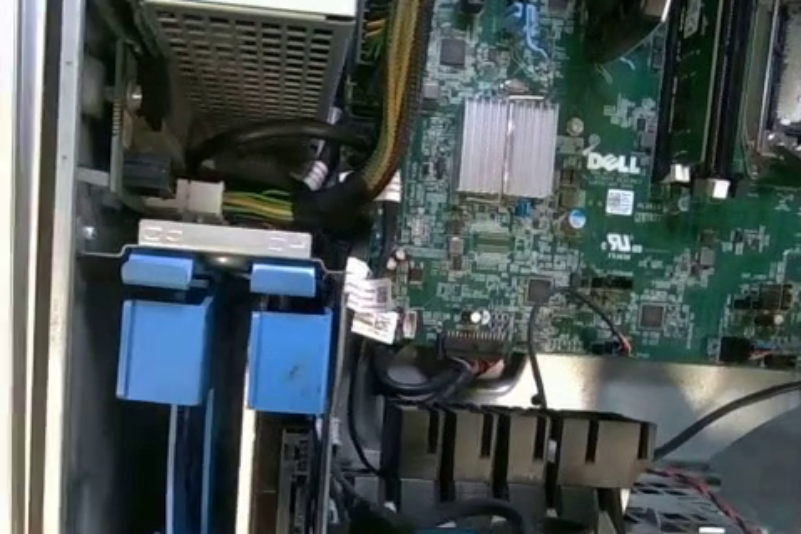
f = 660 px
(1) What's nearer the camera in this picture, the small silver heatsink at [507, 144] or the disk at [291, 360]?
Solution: The disk
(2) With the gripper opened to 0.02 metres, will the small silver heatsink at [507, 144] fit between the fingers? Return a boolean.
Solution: False
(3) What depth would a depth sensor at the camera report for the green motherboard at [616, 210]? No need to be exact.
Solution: 0.32 metres
